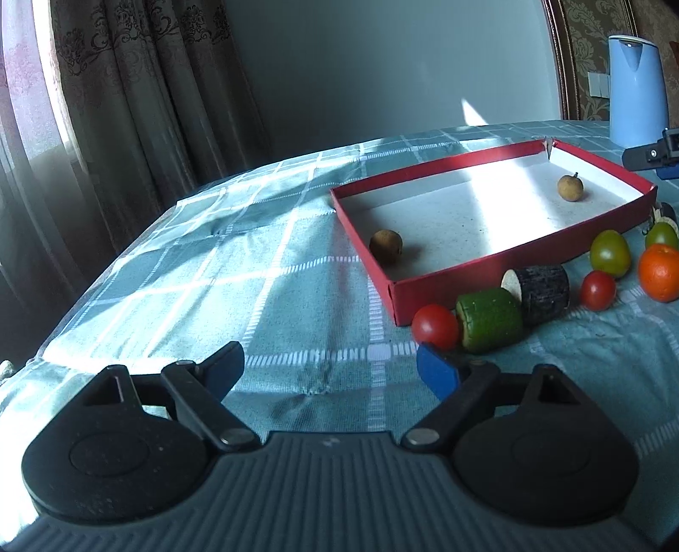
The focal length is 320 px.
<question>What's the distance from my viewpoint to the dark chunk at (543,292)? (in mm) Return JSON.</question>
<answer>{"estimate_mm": 143}</answer>
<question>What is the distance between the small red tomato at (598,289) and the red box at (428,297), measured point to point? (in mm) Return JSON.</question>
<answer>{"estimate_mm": 111}</answer>
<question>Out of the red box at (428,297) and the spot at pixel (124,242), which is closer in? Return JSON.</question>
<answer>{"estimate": "red box at (428,297)"}</answer>
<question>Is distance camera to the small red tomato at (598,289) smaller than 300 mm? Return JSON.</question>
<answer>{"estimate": true}</answer>
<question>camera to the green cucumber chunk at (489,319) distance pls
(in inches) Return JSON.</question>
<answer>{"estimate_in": 5.7}</answer>
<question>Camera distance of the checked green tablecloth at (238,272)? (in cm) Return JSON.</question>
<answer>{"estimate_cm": 29.8}</answer>
